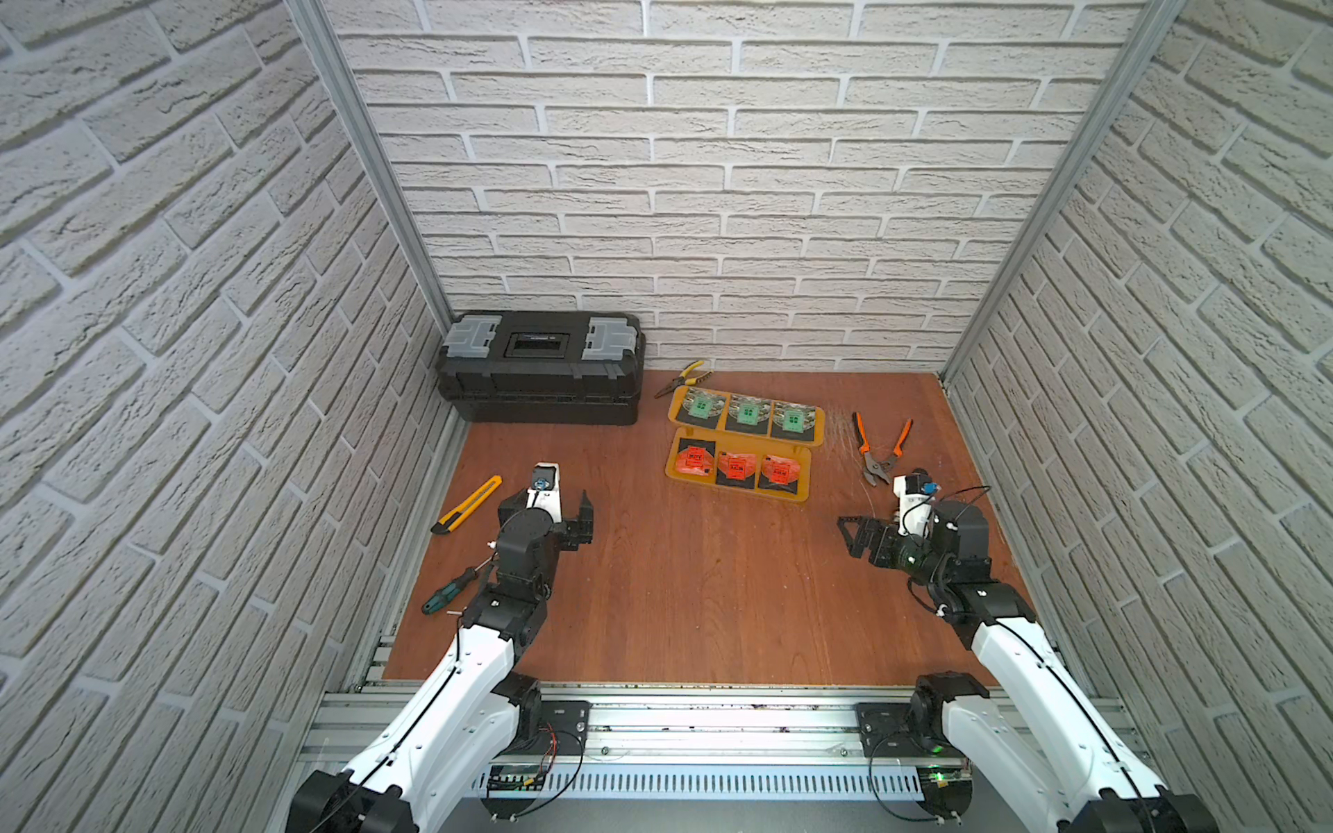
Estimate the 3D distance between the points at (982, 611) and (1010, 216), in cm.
77.2
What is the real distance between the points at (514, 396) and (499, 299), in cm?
23.9
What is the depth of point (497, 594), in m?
0.641
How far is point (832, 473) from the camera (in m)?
1.052
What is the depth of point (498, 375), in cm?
100.3
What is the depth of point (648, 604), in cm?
88.2
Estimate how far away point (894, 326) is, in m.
1.168
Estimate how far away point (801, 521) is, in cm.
98.5
